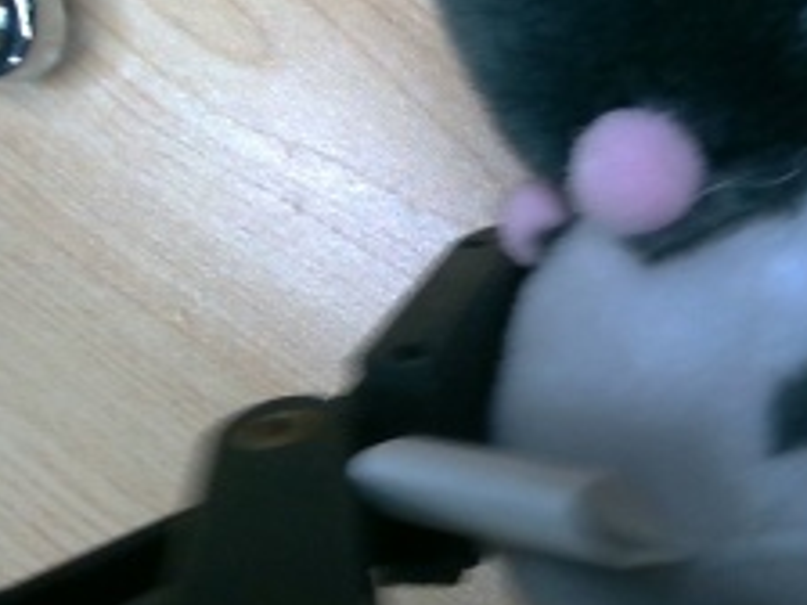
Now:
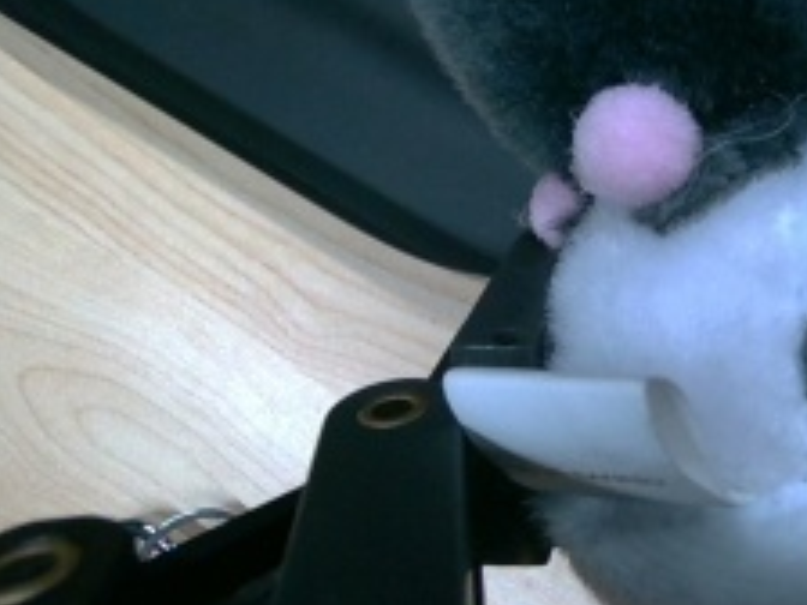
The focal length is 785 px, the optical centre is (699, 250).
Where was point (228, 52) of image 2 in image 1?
out of view
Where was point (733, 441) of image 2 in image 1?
moved
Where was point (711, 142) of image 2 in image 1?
moved
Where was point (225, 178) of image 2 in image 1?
out of view
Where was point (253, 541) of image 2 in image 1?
on the gripper
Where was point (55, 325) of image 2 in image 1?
out of view
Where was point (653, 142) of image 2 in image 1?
moved
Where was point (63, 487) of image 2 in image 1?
out of view
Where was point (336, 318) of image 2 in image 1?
out of view
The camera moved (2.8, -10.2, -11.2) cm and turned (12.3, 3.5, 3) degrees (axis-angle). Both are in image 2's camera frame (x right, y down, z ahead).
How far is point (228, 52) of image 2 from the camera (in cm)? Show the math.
Match in image 1: out of view, so can't triangulate
Depth by eye ≈ 24.3 cm
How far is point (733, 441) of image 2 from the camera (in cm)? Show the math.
Match in image 1: it moved, so can't triangulate
Depth by eye ≈ 6.8 cm
